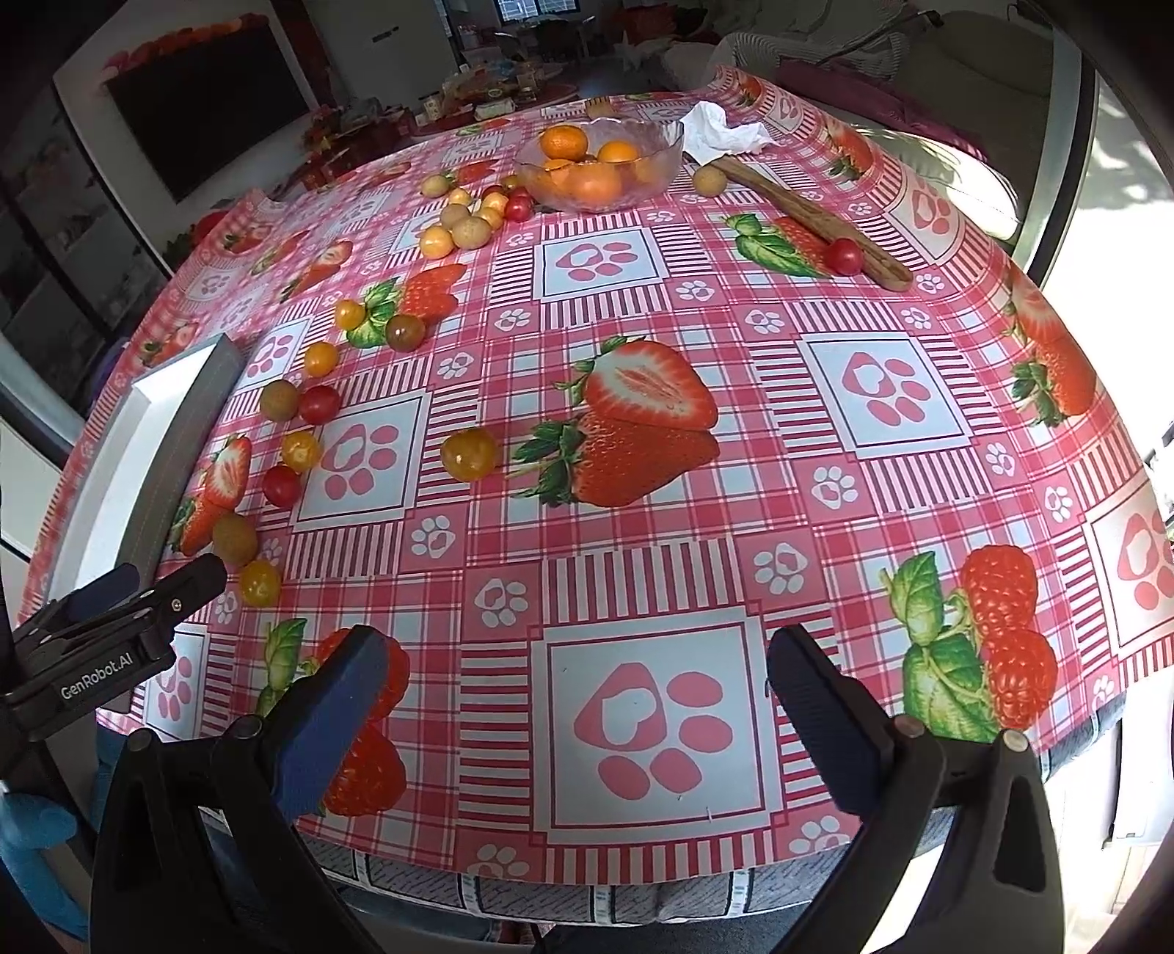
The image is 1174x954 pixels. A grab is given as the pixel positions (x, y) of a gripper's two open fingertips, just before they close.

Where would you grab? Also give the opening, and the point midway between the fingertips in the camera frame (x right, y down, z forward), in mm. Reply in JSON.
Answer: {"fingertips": [[437, 440], [522, 492]], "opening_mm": 51, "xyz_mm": [-40, -15, 179]}

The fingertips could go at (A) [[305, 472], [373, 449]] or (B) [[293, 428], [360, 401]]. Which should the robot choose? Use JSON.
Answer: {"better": "B", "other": "misses"}

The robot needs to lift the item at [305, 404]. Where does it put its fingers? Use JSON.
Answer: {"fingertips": [[296, 424], [357, 399]]}

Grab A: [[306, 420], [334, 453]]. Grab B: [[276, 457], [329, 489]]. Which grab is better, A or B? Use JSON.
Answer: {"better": "B", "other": "slips"}

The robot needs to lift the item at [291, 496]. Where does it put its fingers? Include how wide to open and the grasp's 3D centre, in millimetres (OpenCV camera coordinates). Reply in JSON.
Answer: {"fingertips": [[272, 463], [330, 488]], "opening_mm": 58, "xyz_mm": [-141, -14, 199]}

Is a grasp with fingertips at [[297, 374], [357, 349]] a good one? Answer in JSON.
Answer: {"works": true}

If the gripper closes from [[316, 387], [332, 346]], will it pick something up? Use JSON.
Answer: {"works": true}

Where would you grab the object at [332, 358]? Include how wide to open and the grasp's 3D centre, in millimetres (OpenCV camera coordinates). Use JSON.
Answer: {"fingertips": [[318, 392], [334, 341]], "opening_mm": 47, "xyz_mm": [-153, -84, 239]}

